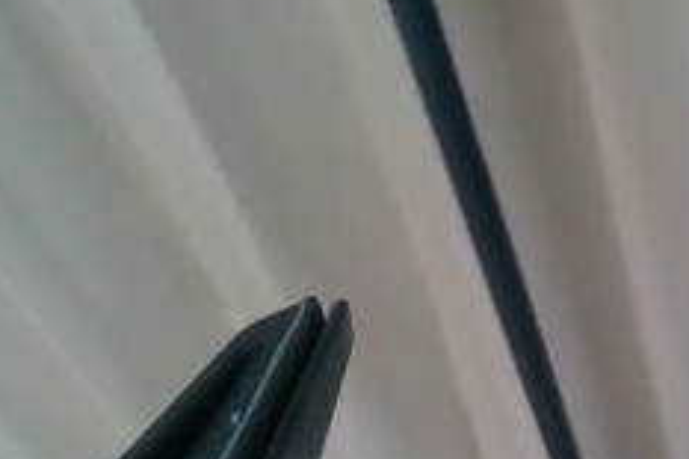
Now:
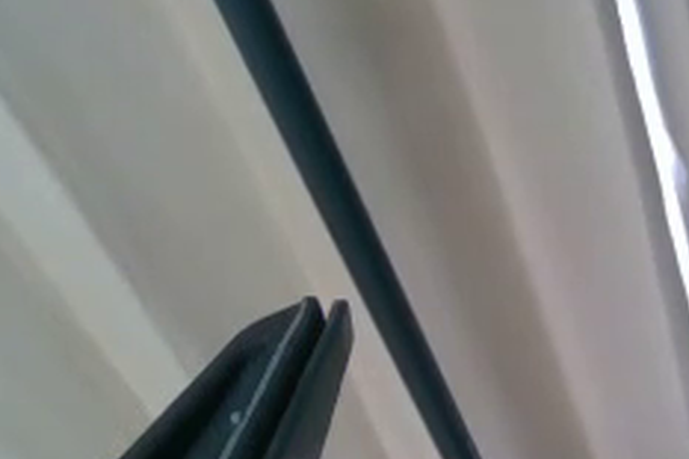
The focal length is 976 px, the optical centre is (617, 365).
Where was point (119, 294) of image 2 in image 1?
[233, 217]
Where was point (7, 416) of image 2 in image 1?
[117, 325]
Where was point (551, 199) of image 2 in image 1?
[648, 159]
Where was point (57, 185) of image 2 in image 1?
[187, 107]
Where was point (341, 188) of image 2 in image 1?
[461, 125]
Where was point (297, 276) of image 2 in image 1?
[397, 215]
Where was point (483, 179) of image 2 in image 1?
[584, 134]
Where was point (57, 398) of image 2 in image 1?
[163, 313]
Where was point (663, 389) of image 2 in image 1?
out of view
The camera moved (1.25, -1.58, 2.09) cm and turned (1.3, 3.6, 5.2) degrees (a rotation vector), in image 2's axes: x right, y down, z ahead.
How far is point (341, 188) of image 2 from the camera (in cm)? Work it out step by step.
Same point in image 1: (461, 125)
Lens distortion: small
With the camera's turn undone = (461, 125) rotated by (-1.3, -3.6, -5.2) degrees = (378, 163)
Parallax in x = 378 - 341 = 37 px
Pixels from centre = 378 - 617 = -239 px
Depth = (focal length * move right - pixels from centre * move ahead) / parallax = (976 * 1.25 - (-239) * 2.09) / 37 = (1220 - (-499.51)) / 37 = 1719.51 / 37 = 46.5 cm
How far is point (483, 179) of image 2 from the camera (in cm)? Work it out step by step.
Same point in image 1: (584, 134)
Lens distortion: small
With the camera's turn undone = (584, 134) rotated by (-1.3, -3.6, -5.2) degrees = (503, 163)
Parallax in x = 503 - 483 = 20 px
Pixels from centre = 503 - 617 = -114 px
Depth = (focal length * move right - pixels from centre * move ahead) / parallax = (976 * 1.25 - (-114) * 2.09) / 20 = (1220 - (-238.26)) / 20 = 1458.26 / 20 = 72.9 cm
